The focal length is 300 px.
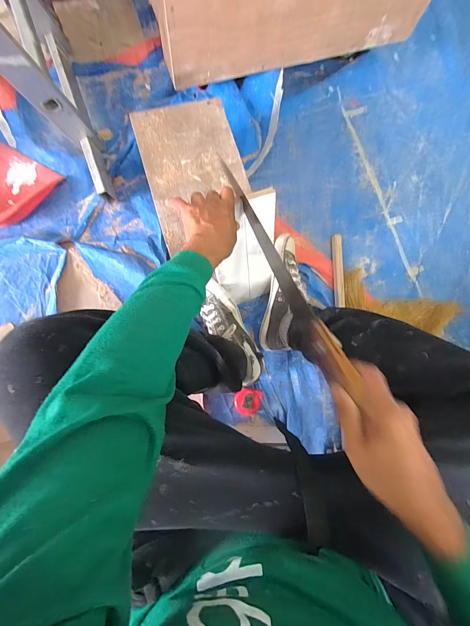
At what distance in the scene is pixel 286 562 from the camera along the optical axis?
0.310m

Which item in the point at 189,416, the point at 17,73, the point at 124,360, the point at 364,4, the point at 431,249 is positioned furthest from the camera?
the point at 431,249

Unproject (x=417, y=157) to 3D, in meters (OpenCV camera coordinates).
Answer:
(0.550, -0.472, 0.906)

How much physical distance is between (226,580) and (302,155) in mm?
954

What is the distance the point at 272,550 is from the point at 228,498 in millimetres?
68

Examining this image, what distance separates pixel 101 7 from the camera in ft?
2.801

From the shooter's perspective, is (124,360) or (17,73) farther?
(17,73)

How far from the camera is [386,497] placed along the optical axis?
1.009 feet

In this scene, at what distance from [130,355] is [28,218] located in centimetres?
69.9

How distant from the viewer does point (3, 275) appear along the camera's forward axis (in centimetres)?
72.9

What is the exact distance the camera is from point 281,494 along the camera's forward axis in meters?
0.361

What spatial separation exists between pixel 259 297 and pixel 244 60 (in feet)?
1.842

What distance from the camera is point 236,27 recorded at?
0.623 meters

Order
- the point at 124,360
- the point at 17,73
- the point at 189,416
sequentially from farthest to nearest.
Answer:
1. the point at 17,73
2. the point at 189,416
3. the point at 124,360

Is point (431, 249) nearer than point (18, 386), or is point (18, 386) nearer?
point (18, 386)

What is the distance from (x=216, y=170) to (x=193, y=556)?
639 millimetres

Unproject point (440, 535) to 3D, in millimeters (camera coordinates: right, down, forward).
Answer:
(192, 208, 280)

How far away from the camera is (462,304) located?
33.19 inches

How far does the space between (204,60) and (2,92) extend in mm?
523

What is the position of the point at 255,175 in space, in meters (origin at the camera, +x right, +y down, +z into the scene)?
(0.057, -0.388, 0.844)

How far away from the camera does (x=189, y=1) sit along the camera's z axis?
564 millimetres

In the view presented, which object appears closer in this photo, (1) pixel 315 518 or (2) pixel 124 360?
(2) pixel 124 360

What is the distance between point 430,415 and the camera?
442 mm
